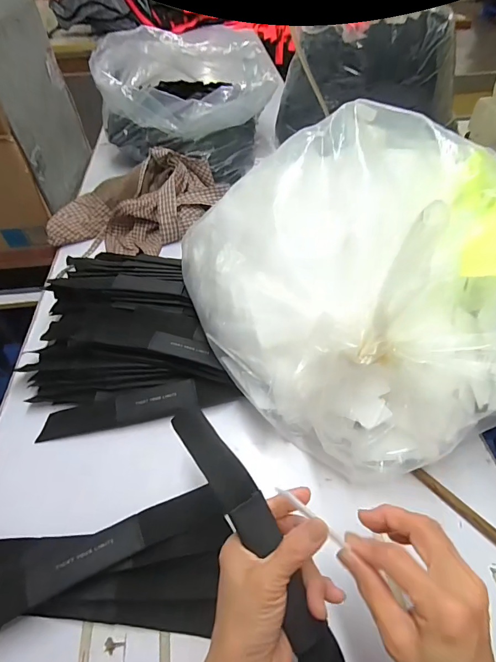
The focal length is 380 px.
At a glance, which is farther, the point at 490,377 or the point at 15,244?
the point at 15,244

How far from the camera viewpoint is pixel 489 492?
42.9 cm

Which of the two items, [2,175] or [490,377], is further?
[2,175]

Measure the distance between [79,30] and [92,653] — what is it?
2.676 metres

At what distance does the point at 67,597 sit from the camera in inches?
13.67

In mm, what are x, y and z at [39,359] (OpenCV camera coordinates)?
(-305, 42, 553)

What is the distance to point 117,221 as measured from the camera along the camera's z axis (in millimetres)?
748

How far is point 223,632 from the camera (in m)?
0.252

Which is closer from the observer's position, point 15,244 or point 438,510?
point 438,510

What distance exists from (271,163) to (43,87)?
621mm

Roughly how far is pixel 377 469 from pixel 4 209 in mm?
932

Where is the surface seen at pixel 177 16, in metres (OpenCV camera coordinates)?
(-0.334, -1.480, 1.781)

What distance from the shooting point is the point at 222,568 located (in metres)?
0.287

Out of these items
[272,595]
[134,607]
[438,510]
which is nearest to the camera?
[272,595]

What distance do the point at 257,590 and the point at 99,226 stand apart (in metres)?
0.693

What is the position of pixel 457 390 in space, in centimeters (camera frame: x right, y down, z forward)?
(21.6, 6.2, 38.9)

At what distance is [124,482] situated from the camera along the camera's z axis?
455mm

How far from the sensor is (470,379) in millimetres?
385

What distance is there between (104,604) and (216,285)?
34.6 centimetres

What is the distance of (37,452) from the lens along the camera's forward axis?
0.465 meters

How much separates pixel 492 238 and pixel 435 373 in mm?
142

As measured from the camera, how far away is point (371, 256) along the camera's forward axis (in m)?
0.378

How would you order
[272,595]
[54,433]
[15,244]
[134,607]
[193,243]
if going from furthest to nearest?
[15,244] > [193,243] > [54,433] > [134,607] > [272,595]
